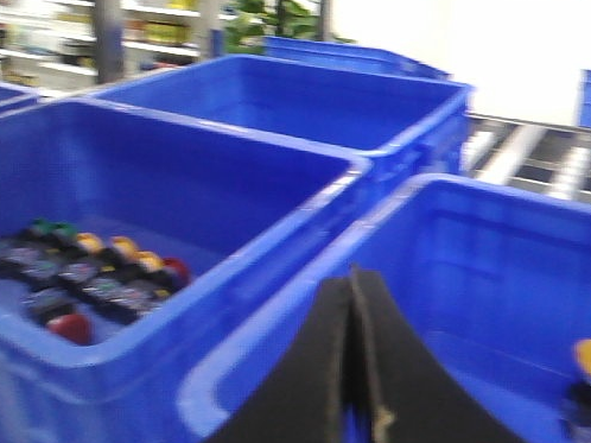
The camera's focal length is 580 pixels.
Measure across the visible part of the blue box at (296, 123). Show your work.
Physical span ≈ 46.2 cm
Endpoints: (97, 97), (459, 146)
Span in pixels = √((459 − 97)² + (146 − 97)²) = 365 px
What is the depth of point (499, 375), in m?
0.486
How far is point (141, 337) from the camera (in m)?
0.310
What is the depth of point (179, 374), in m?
0.341
